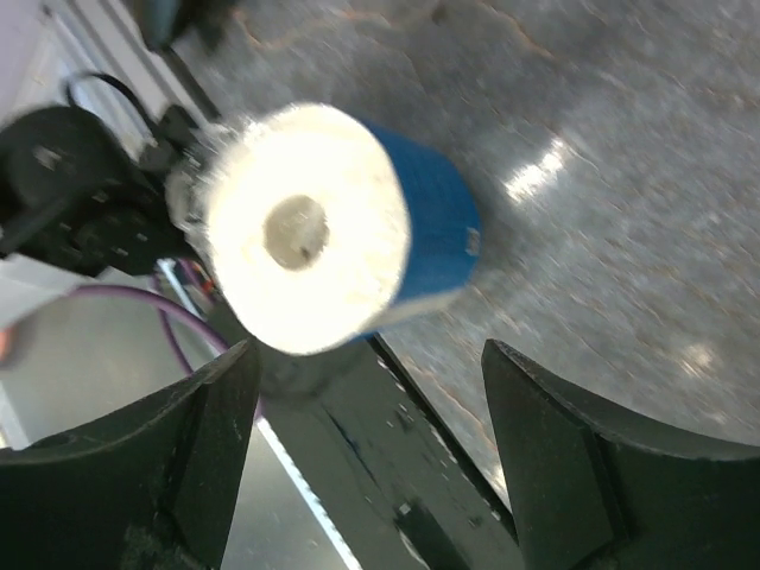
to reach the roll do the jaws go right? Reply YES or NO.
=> NO
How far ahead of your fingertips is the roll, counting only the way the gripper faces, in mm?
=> 64
